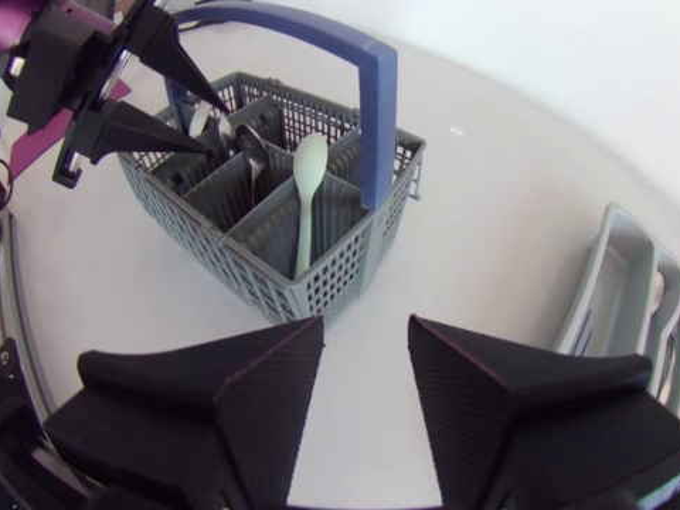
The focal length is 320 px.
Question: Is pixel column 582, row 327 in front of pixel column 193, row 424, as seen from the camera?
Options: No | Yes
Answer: No

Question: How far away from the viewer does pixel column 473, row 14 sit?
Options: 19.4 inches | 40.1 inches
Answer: 19.4 inches

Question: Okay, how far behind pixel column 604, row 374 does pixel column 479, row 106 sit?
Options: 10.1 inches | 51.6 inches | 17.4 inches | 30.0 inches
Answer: 17.4 inches

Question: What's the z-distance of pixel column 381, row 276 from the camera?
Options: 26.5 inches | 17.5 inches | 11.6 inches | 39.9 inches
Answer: 11.6 inches

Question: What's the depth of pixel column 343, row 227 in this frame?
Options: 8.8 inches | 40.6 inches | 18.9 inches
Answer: 8.8 inches

